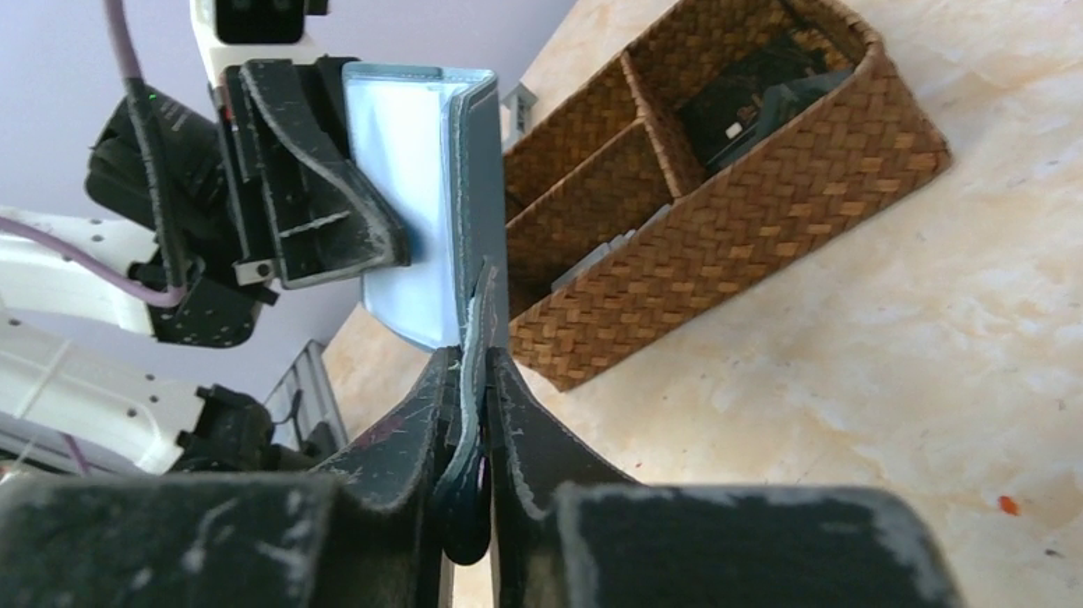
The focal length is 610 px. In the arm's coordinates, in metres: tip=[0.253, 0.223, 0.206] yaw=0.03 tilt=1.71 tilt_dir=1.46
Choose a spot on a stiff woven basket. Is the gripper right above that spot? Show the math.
Stiff woven basket: pixel (600, 168)
Where the gripper would land: (824, 601)
Error right in the picture: about -0.003 m
Error up in the picture: about 0.250 m
Picture right, in the arm's axes = (cos(yaw), sin(yaw)) = (cos(0.03), sin(0.03)) = (1.000, 0.030)
Picture up, in the arm's axes = (-sin(yaw), cos(yaw)) = (-0.030, 1.000)
Move = error right * picture right + error up * picture up = -0.003 * (1.000, 0.030) + 0.250 * (-0.030, 1.000) = (-0.010, 0.250) m
Target = tip + move = (0.253, 0.223) + (-0.010, 0.250) = (0.243, 0.473) m
Length of the move = sqrt((-0.010)^2 + 0.250^2) = 0.250 m
Lined up (within 0.02 m)? 0.250 >= 0.02, so no
